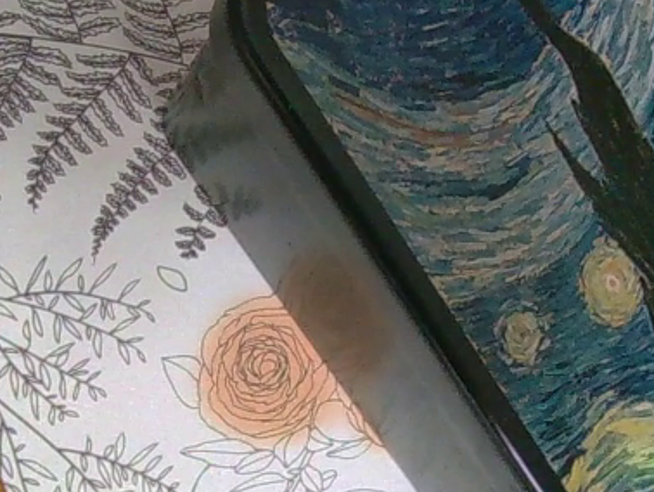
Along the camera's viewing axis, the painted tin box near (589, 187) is 11.8 cm out.
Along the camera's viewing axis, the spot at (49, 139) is 16.5 cm out.
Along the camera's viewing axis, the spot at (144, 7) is 17.4 cm out.
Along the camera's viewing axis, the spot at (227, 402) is 18.0 cm out.
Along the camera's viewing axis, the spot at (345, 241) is 11.1 cm out.
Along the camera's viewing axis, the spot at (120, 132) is 17.1 cm out.
